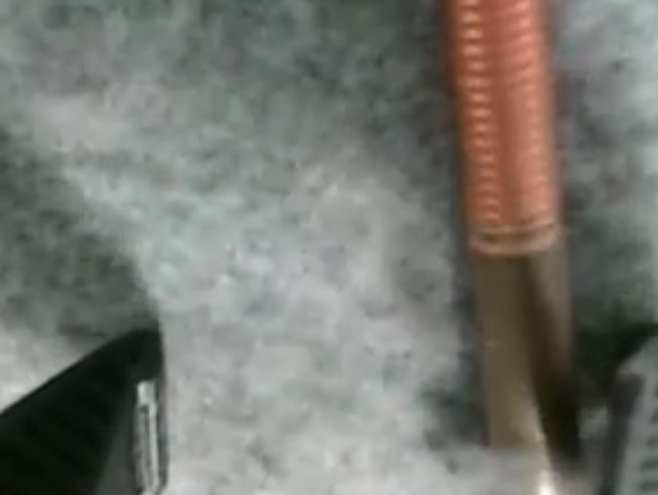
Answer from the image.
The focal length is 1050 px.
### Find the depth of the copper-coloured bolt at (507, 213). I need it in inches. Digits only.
4.3

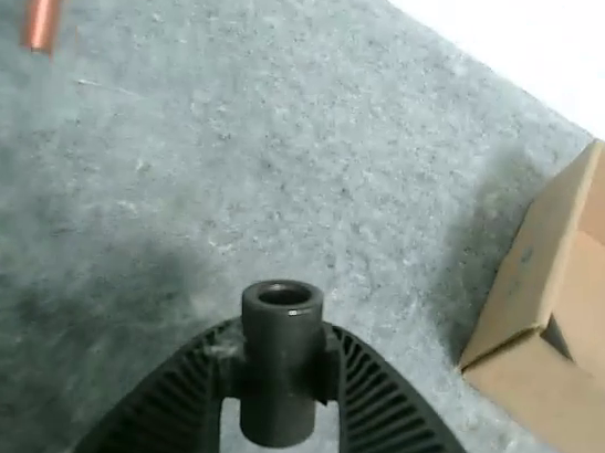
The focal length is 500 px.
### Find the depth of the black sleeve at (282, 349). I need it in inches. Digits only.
4.2

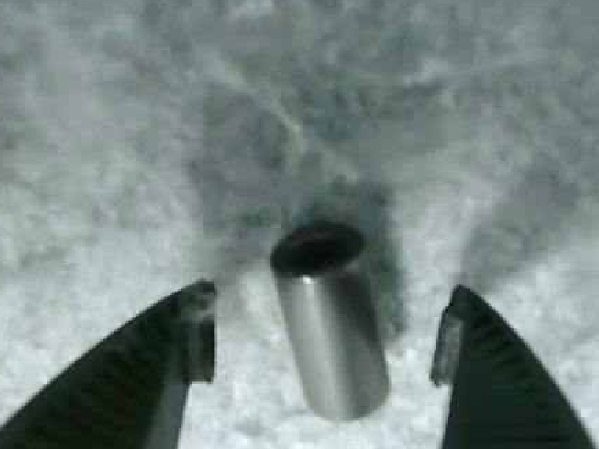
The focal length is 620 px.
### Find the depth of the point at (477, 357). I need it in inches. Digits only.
4.2

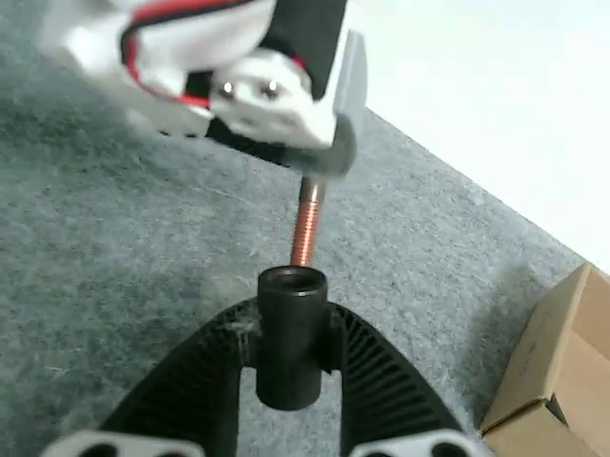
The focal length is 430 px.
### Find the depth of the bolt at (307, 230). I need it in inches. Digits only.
6.1

